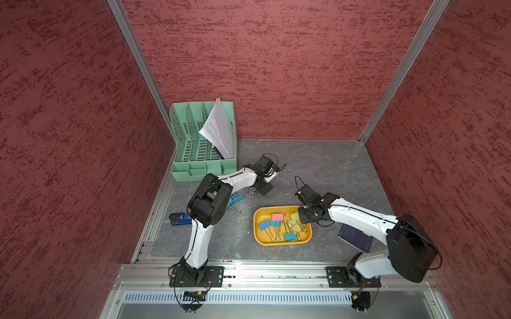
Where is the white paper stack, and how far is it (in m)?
(219, 126), 0.950 m
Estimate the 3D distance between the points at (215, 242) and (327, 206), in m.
0.520
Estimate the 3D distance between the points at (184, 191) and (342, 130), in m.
0.998
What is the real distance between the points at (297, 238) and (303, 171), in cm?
37.4
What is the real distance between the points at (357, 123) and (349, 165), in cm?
27.1
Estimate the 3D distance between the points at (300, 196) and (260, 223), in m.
0.268
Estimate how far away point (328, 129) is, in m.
1.206
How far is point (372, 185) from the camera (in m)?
1.035
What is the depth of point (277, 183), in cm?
103.6
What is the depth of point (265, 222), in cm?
87.9
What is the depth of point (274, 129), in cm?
120.8
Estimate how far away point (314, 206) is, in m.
0.645
